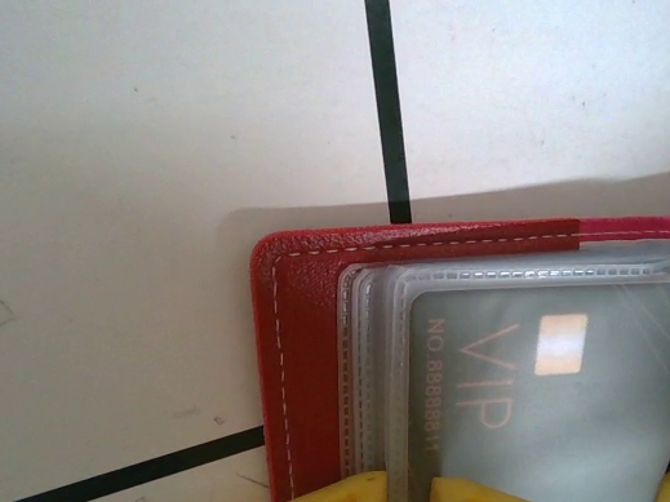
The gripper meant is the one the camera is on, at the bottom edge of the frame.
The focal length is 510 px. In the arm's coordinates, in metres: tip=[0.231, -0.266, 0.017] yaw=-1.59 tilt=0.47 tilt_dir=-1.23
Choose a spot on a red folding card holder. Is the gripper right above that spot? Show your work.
Red folding card holder: at (298, 361)
Where the gripper would land: (413, 498)
Error right in the picture ≈ -0.019 m
Error up in the picture ≈ 0.029 m
Picture right, in the arm's axes = (cos(yaw), sin(yaw)) = (cos(-1.59), sin(-1.59)) = (-0.019, -1.000)
Picture up, in the arm's axes = (-sin(yaw), cos(yaw)) = (1.000, -0.019)
Move = error right · picture right + error up · picture up = -0.019 · (-0.019, -1.000) + 0.029 · (1.000, -0.019) = (0.029, 0.018) m
New position = tip + move = (0.231, -0.266) + (0.029, 0.018) = (0.260, -0.248) m
Length of the move = √(0.029² + 0.018²) = 0.034 m
Lined up (within 0.02 m)? 0.034 ≥ 0.02, so no
